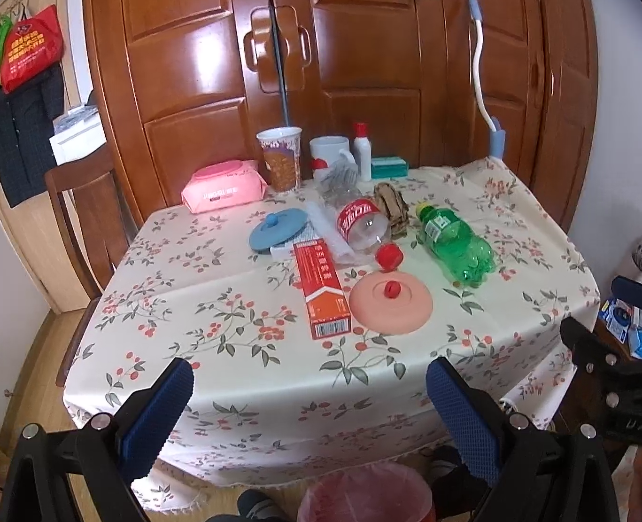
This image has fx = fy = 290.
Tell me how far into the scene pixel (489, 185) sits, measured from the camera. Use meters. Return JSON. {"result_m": 0.522}
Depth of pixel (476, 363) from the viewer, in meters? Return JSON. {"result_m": 0.274}
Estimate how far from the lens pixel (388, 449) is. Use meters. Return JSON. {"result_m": 0.420}
